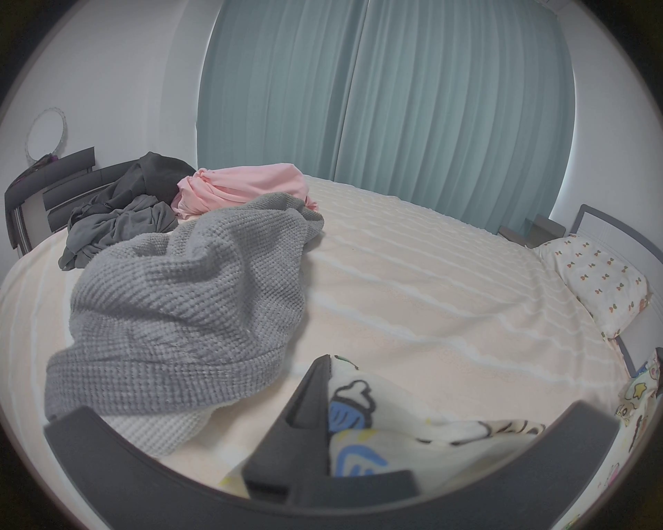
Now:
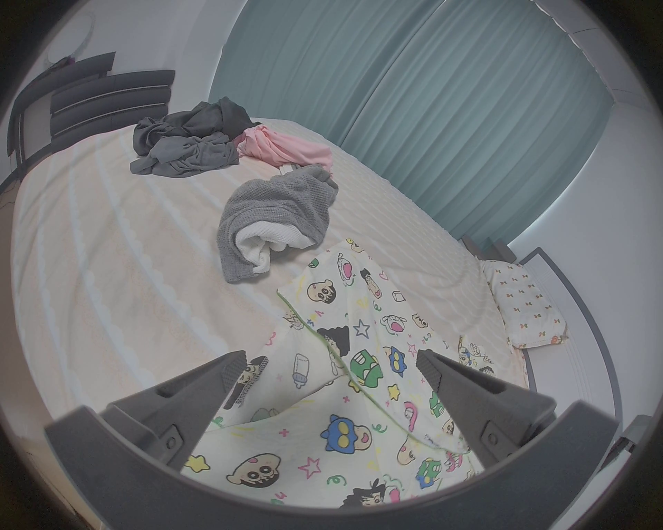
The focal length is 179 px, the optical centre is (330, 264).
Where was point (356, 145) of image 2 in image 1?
[349, 173]
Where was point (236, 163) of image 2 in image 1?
[170, 228]
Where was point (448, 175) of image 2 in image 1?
[458, 167]
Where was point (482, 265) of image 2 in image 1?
[539, 253]
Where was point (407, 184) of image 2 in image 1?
[419, 194]
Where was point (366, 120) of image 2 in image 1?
[350, 143]
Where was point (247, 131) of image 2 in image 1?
[180, 184]
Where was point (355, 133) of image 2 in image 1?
[343, 161]
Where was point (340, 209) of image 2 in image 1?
[334, 249]
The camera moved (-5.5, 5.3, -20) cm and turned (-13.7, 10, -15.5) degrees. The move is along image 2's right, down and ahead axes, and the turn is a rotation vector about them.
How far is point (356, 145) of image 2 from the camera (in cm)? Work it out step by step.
Match in image 1: (349, 173)
Lens distortion: too large to triangulate
Estimated depth ≈ 123.1 cm
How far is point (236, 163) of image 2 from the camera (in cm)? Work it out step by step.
Match in image 1: (170, 228)
Lens distortion: too large to triangulate
Estimated depth ≈ 37.6 cm
